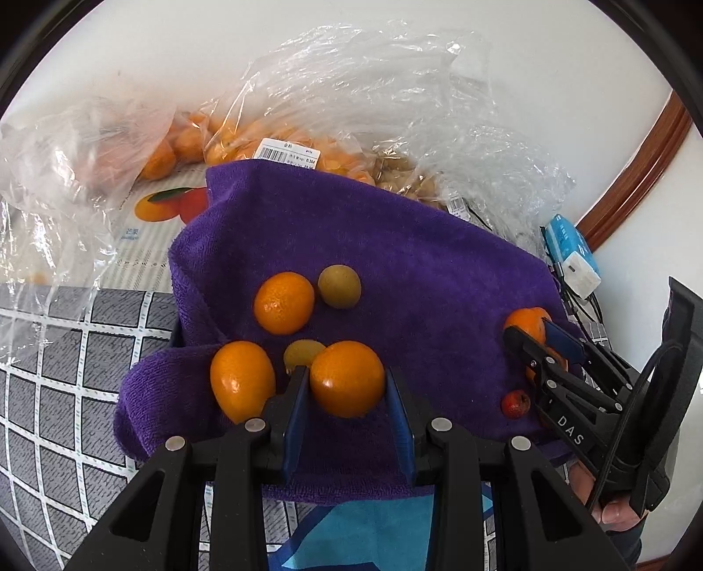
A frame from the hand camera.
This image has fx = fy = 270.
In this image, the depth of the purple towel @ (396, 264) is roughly 20.9 centimeters.
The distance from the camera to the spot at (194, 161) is 20.7 centimeters.
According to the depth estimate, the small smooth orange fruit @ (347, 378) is 10.2 centimeters from the camera.
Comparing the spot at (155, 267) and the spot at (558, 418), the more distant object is the spot at (155, 267).
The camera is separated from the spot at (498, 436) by 15.9 centimeters.
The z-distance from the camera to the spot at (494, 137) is 23.3 centimeters.
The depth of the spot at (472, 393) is 17.1 centimeters.
